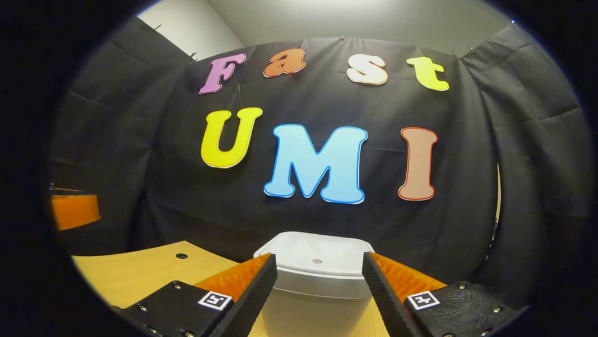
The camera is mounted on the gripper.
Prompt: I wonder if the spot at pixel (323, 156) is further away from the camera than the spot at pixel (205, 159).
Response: No

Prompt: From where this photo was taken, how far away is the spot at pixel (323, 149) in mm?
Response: Somewhere near 607mm.

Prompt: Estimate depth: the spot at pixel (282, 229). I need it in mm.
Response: The camera is 616mm from the spot at pixel (282, 229).

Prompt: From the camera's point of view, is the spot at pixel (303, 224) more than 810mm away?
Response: No

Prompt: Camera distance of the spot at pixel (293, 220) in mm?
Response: 609mm, roughly.

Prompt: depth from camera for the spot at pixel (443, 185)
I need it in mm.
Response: Close to 511mm.

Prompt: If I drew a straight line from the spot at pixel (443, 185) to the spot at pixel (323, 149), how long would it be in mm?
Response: approx 478mm

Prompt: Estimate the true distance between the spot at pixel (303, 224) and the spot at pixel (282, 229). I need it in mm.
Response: Around 83mm, point to point.

